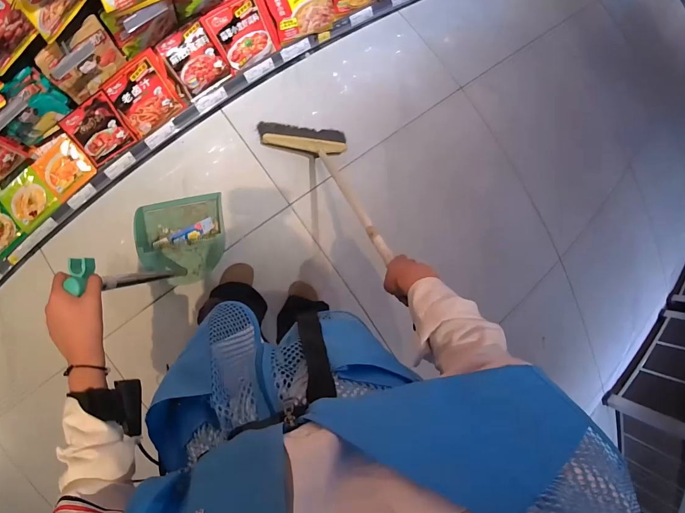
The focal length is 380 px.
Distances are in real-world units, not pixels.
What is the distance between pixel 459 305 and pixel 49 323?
0.477 metres

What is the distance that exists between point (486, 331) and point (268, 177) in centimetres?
92.6

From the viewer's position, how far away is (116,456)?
0.934 feet

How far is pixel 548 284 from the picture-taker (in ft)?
4.547

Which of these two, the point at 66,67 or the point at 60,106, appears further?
the point at 60,106

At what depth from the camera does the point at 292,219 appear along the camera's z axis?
1157 mm

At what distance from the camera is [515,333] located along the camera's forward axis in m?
1.398

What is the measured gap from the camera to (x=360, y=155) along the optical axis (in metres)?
1.187

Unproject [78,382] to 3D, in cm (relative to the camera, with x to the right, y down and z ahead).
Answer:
(-27.3, 14.0, 31.2)

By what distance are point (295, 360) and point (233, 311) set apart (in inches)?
6.70

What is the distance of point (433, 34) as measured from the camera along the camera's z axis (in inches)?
49.46

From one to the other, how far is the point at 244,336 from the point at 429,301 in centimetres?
24.5

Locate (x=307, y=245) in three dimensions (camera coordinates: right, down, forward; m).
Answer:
(-0.108, -0.035, 1.160)

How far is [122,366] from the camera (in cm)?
102.3

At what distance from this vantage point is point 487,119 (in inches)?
49.77

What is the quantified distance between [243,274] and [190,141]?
0.465 m

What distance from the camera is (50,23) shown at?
0.419 metres

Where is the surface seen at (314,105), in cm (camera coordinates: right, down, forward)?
(-7.9, -49.2, 116.2)

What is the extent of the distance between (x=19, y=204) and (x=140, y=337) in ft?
1.888
